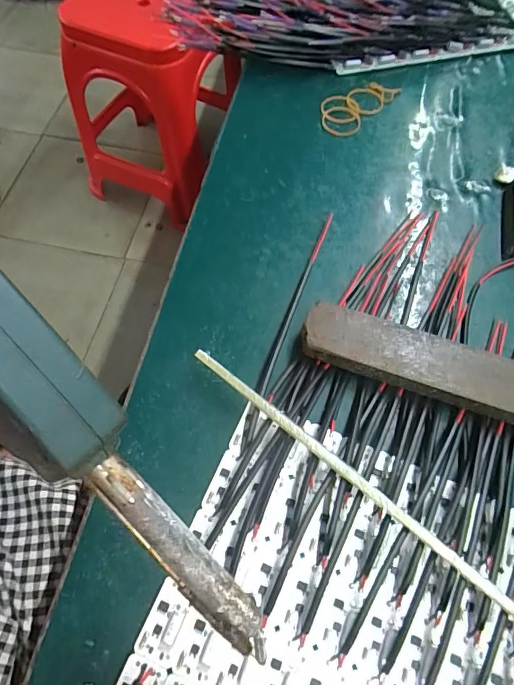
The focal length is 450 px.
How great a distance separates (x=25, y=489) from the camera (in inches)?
12.63

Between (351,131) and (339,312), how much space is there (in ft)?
0.635

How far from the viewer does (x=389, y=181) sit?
35.9 centimetres

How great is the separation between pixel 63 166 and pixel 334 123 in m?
1.114

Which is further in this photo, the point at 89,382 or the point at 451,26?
the point at 451,26

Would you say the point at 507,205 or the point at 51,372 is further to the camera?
the point at 507,205

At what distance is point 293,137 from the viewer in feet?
1.220

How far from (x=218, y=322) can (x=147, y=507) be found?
0.537ft

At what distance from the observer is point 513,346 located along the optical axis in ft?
0.970

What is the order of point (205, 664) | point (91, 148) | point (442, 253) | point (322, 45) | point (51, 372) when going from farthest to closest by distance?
point (91, 148) > point (322, 45) > point (442, 253) > point (205, 664) > point (51, 372)

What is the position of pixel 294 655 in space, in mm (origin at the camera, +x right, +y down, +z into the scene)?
(18, 149, 214)

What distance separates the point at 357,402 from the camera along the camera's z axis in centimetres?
27.3

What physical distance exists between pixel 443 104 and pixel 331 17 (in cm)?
12.8

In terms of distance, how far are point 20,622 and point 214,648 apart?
5.51 inches

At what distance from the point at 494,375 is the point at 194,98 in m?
0.895

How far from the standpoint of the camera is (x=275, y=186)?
0.349 metres

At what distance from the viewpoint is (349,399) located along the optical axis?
0.276m

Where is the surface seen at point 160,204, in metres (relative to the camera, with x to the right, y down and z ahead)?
(-0.243, -0.347, 1.125)

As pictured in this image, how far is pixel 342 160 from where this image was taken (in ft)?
1.207

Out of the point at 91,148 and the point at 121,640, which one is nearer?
the point at 121,640

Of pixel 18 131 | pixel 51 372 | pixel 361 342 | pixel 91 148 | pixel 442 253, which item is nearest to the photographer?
pixel 51 372

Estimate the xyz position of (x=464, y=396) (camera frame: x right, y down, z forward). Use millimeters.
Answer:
(120, 31, 258)

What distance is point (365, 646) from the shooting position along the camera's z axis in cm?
21.7
